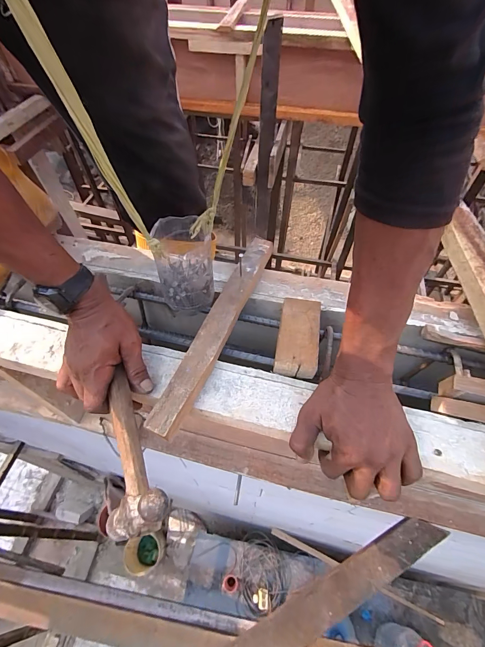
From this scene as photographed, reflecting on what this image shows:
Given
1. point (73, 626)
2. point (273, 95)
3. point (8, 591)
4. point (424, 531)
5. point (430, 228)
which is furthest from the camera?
point (8, 591)

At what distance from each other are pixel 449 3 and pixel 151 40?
361mm

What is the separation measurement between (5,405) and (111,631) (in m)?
1.178

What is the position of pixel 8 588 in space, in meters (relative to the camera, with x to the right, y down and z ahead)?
(-1.035, 1.175, 1.406)

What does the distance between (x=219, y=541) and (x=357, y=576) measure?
2.169 m

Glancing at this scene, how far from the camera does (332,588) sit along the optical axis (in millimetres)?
553

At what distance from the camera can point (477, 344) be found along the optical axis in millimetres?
386

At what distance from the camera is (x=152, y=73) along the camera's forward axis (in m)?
0.403

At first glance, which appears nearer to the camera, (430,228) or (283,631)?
(430,228)

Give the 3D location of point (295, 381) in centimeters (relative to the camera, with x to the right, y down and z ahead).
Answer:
(6.4, 6.9, 38.1)

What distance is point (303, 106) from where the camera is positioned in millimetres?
1308

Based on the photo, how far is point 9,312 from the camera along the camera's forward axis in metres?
0.440

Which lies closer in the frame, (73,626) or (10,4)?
(10,4)

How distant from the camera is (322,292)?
1.506ft

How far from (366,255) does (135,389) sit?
28.1cm

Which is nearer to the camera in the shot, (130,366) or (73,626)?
(130,366)

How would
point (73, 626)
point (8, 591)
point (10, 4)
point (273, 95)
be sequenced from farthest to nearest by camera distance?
point (8, 591)
point (73, 626)
point (273, 95)
point (10, 4)

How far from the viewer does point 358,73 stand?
1157 mm

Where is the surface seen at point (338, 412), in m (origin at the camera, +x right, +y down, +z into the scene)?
(0.096, 0.090, 0.320)

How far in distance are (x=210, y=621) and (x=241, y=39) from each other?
2284 millimetres

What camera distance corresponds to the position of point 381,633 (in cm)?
192.0

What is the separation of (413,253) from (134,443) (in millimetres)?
313

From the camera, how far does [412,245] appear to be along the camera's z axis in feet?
0.855
